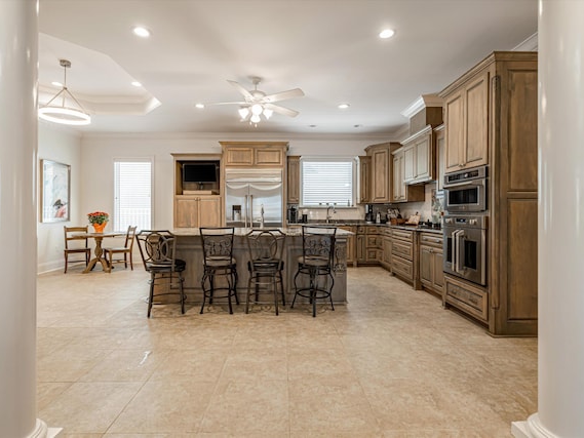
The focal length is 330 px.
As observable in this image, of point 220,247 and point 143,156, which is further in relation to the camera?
point 143,156

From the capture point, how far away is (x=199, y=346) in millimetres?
2785

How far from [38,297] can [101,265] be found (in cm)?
252

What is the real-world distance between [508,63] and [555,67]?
1.81 meters

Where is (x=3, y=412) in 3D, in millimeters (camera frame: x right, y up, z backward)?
(-1175, -790, -1313)

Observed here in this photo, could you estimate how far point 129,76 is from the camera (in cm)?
488

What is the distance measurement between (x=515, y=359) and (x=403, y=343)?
2.68 ft

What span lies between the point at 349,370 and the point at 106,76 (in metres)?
5.18

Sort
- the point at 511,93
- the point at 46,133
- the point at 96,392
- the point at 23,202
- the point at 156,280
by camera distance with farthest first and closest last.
the point at 46,133 > the point at 156,280 > the point at 511,93 > the point at 96,392 > the point at 23,202

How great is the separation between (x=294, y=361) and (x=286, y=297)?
169 centimetres

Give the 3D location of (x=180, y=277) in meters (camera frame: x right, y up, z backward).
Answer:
(-1.28, -0.67, -3.72)

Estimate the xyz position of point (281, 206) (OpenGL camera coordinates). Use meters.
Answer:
(-0.22, 0.25, -6.83)

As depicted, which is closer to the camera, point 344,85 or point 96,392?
point 96,392

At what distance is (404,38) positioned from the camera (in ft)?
11.3

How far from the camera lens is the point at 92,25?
313cm

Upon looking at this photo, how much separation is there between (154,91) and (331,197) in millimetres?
4272

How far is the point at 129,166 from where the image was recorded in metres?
7.40

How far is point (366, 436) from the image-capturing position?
1.66 meters

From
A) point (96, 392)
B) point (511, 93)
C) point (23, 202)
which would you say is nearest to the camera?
point (23, 202)

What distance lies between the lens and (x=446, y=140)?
378cm

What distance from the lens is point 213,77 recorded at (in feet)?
14.5

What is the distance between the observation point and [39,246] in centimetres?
613

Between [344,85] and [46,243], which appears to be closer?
[344,85]
